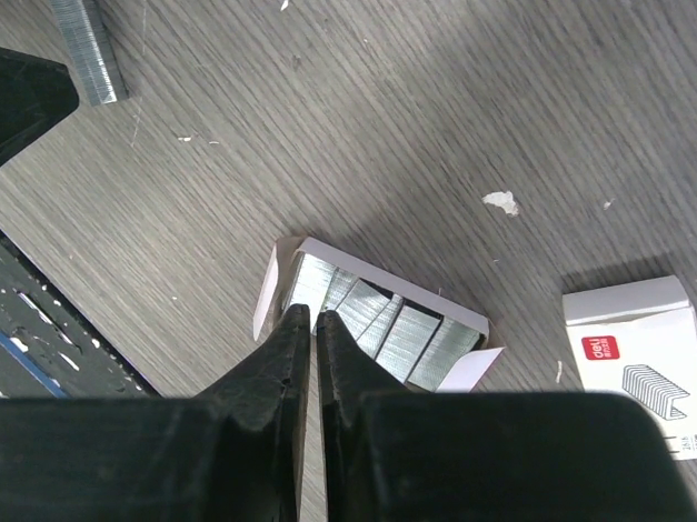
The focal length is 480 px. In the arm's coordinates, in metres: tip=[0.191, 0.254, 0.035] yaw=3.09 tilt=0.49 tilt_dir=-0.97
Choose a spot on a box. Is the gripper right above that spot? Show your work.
Box: at (633, 332)
Going straight down, the gripper lands at: (327, 292)
Error right in the picture ≈ 0.089 m
Error up in the picture ≈ 0.009 m, ignoring height (the point only appears below the landing spot because of the viewpoint)
Picture right, in the arm's axes = (cos(yaw), sin(yaw)) = (cos(3.09), sin(3.09)) = (-0.999, 0.052)
Picture up, in the arm's axes = (-sin(yaw), cos(yaw)) = (-0.052, -0.999)
Move = error right · picture right + error up · picture up = 0.089 · (-0.999, 0.052) + 0.009 · (-0.052, -0.999) = (-0.089, -0.004) m
New position = tip + move = (0.191, 0.254) + (-0.089, -0.004) = (0.102, 0.250) m
Distance to move = √((-0.089)² + (-0.004)²) = 0.089 m
Lined up (within 0.02 m)? 0.089 ≥ 0.02, so no
